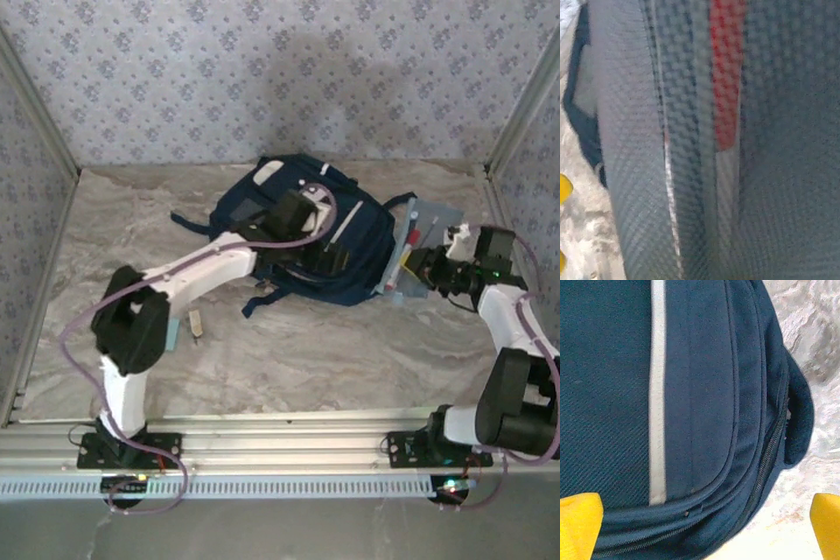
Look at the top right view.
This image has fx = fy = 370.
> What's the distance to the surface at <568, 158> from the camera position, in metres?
About 0.689 m.
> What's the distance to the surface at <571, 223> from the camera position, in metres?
About 0.664 m.
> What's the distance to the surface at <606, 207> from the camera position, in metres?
About 0.530 m.
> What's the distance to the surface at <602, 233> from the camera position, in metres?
About 0.537 m.
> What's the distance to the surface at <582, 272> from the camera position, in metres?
About 0.610 m.
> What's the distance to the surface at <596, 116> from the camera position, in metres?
About 0.409 m.
